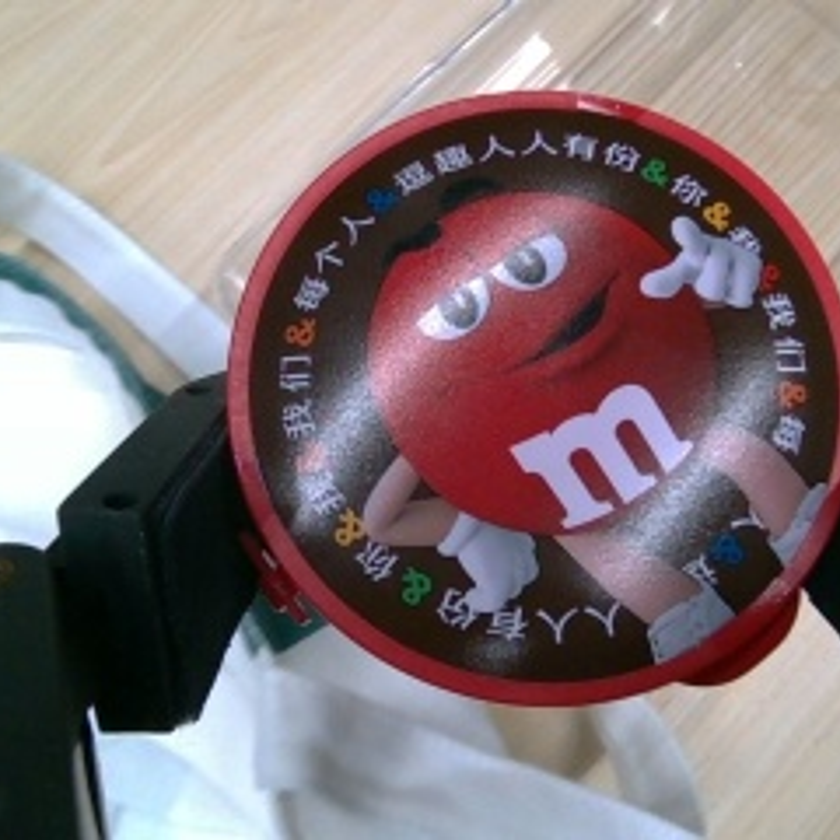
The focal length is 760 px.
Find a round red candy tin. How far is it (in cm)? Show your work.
Position in the image: (547, 376)
Opposite edges: (542, 92), (542, 701)
Apparent span = 701 - 92 = 609 px
Real span ≈ 6.7 cm
Distance = focal length * real span / apparent span = 760 * 6.7 / 609 = 8.4 cm
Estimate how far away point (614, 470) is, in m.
0.08
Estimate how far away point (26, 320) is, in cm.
21.4
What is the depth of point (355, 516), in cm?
8.2
